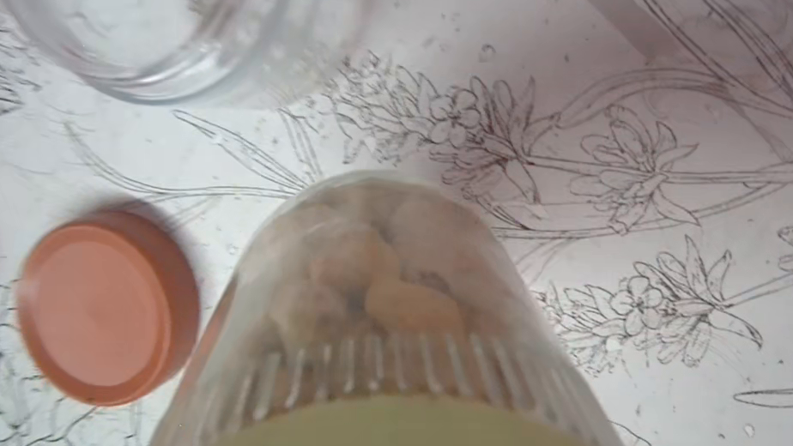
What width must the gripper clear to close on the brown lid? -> 85mm.
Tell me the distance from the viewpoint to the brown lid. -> 258mm.
